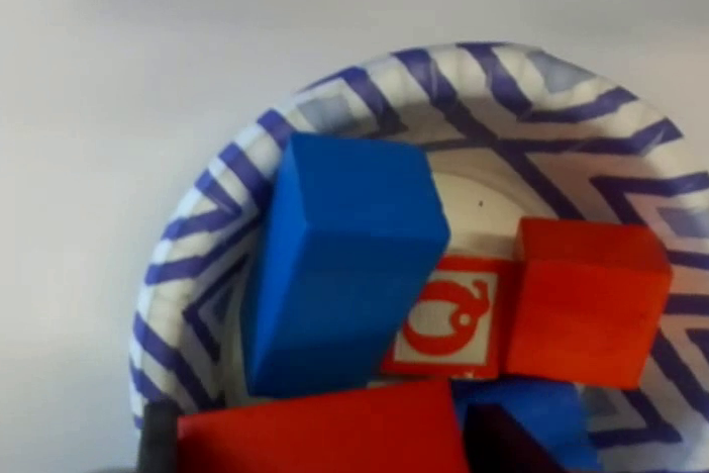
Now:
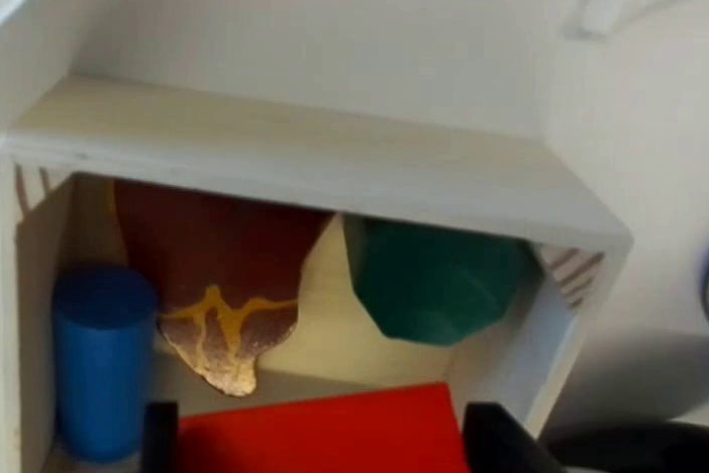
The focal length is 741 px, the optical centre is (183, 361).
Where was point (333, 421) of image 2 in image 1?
moved
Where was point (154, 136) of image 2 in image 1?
out of view
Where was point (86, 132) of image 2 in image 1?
out of view
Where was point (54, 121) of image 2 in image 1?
out of view
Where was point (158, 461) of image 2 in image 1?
on the gripper
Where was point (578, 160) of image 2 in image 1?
out of view
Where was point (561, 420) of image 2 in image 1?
out of view
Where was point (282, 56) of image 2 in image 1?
out of view
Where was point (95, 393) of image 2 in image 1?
out of view
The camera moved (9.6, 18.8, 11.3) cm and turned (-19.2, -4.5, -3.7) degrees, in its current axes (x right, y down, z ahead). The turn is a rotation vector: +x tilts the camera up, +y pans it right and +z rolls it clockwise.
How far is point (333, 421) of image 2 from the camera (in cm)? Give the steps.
Same point in image 1: it moved, so can't triangulate
Depth ≈ 15.7 cm
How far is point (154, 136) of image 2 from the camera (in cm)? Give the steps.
Same point in image 1: out of view, so can't triangulate
Depth ≈ 16.1 cm
